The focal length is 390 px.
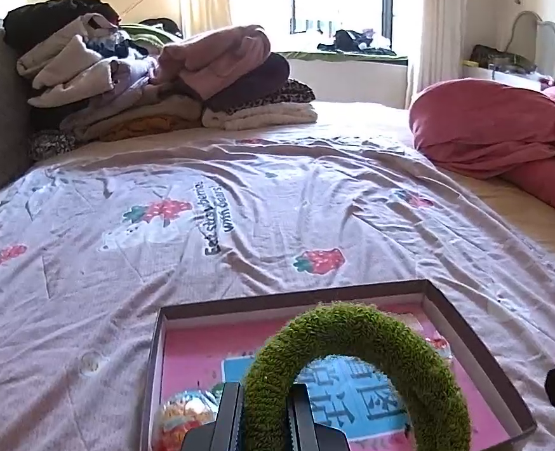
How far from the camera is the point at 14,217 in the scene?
64.6 cm

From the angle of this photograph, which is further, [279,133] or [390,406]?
[279,133]

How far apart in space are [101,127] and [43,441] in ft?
3.764

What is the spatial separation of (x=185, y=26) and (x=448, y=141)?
7.118ft

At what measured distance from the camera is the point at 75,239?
56.6 centimetres

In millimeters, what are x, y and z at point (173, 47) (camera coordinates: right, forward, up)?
(-332, 1174, 598)

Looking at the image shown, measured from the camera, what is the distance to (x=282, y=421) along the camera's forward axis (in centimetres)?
10.0

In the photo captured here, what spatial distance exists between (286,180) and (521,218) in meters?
0.473

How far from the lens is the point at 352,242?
0.562 meters

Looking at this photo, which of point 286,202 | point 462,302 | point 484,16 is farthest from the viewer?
point 484,16

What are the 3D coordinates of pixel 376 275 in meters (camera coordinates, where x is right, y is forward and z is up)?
(0.128, 0.492, -0.062)

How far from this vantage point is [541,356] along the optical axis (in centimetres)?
32.9

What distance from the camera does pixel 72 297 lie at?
17.16 inches

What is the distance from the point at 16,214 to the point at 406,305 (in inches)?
28.11

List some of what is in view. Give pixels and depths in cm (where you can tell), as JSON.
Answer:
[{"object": "shallow box", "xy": [485, 361], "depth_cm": 31.2}, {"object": "green fuzzy ring", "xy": [358, 405]}, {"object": "bedspread", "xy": [21, 342], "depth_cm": 36.1}]

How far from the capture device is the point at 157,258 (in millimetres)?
518

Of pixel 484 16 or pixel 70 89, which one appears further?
pixel 484 16

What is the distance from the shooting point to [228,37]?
3.855ft
